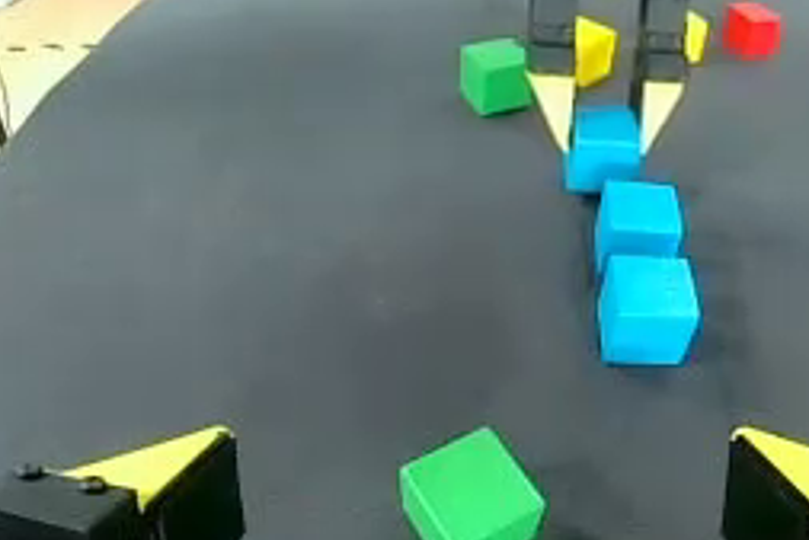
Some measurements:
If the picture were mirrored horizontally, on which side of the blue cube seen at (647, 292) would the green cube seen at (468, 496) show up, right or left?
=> Right.
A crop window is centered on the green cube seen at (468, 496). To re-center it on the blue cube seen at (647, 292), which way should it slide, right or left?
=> Right.
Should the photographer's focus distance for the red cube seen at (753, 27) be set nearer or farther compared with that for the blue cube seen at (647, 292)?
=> Farther.
